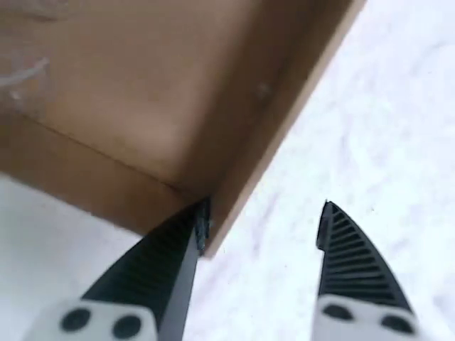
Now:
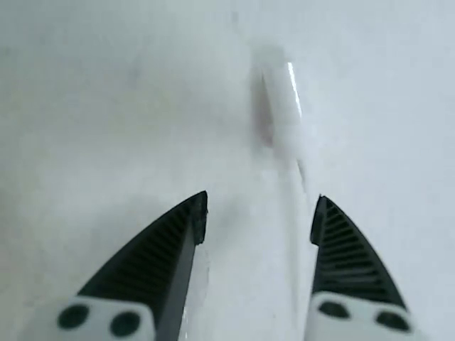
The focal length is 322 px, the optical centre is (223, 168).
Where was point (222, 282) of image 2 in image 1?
out of view
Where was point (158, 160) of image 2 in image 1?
out of view
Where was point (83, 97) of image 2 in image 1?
out of view
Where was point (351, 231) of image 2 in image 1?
on the gripper
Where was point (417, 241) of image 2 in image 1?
out of view
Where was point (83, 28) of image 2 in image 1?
out of view
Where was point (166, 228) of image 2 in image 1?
on the gripper
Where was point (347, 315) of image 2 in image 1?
on the gripper
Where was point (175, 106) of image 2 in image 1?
out of view
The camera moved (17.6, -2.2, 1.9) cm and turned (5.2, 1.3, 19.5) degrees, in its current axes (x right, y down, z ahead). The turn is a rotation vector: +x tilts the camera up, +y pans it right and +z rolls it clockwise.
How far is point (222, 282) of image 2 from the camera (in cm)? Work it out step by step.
In image 1: out of view, so can't triangulate
Estimated depth ≈ 18.3 cm
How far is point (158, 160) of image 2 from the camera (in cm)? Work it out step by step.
In image 1: out of view, so can't triangulate
Estimated depth ≈ 16.5 cm
